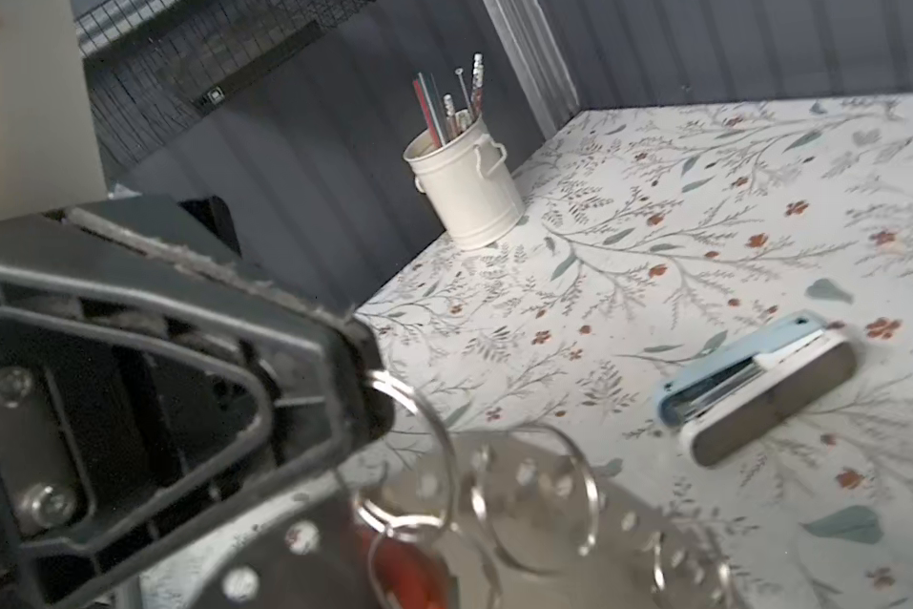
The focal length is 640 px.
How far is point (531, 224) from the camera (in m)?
0.696
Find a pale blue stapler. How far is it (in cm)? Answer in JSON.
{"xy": [755, 388], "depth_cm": 34.6}
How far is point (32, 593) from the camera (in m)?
0.114
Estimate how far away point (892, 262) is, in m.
0.400
